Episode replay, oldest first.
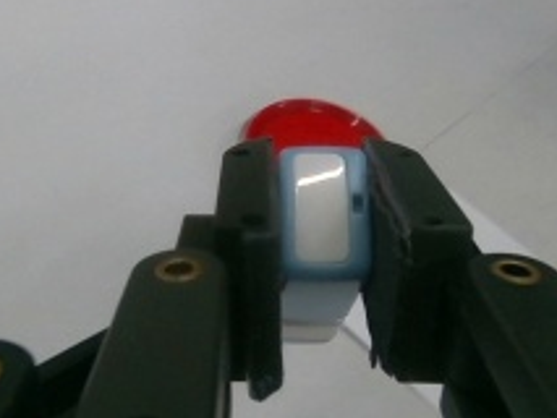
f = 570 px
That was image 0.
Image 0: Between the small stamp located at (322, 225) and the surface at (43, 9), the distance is 28.8 centimetres.
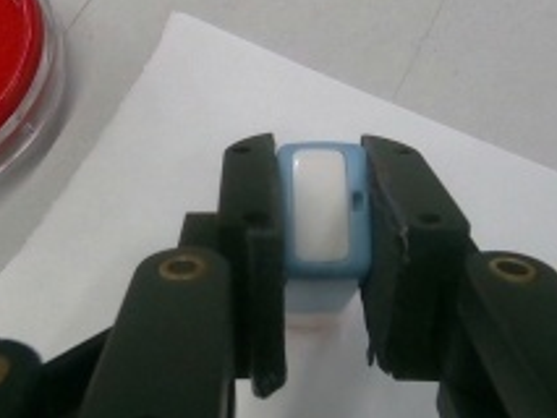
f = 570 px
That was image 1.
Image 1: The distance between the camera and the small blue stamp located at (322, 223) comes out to 10.3 centimetres.
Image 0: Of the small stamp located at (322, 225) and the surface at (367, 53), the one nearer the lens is the small stamp located at (322, 225).
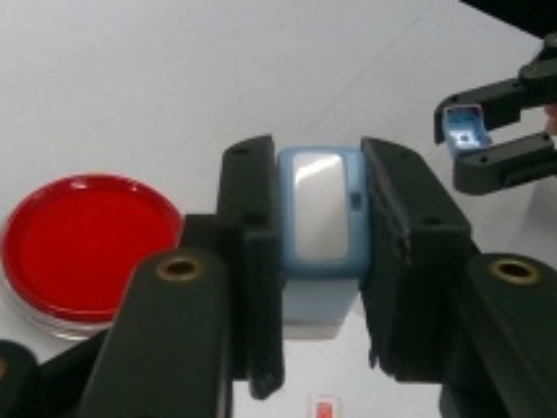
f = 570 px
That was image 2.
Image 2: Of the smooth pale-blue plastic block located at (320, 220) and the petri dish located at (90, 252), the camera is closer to the smooth pale-blue plastic block.
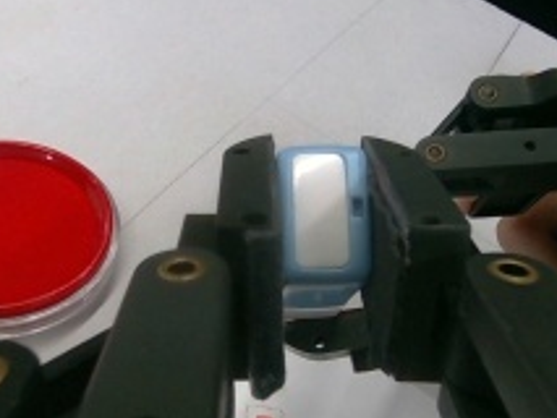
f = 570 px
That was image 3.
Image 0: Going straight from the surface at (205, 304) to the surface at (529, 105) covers 35.5 centimetres.
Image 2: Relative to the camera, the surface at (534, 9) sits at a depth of 61.9 centimetres.
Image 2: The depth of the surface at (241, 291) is 8.7 centimetres.
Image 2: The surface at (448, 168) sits 34.5 centimetres from the camera.
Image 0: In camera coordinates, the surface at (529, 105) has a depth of 37.1 centimetres.
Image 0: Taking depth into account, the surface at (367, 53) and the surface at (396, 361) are 30.6 centimetres apart.
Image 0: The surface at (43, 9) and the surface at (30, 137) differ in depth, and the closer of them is the surface at (30, 137).
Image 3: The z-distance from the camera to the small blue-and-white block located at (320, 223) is 10.4 centimetres.
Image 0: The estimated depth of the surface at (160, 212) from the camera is 25.0 centimetres.
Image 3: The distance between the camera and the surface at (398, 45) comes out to 38.6 centimetres.
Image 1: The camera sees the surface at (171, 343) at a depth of 6.5 centimetres.
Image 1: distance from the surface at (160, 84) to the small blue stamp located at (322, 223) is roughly 7.4 centimetres
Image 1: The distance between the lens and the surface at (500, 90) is 15.3 centimetres.
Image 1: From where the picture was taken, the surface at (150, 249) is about 13.6 centimetres away.
